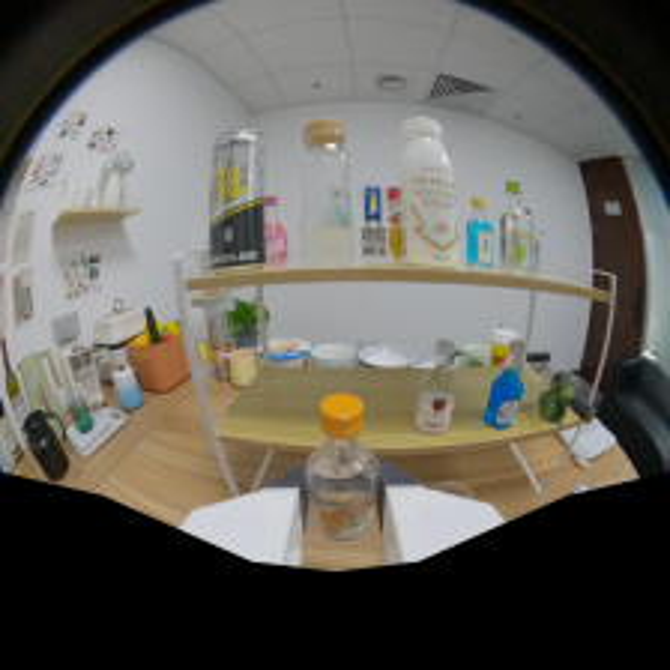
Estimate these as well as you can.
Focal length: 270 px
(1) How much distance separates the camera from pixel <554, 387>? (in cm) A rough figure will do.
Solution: 22 cm.
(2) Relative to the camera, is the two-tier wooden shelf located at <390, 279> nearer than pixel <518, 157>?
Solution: Yes.
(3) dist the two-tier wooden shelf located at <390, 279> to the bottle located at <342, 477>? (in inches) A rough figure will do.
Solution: 6 in.
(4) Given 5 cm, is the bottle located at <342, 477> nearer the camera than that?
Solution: No.
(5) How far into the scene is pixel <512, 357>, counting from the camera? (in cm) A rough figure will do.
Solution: 23 cm.
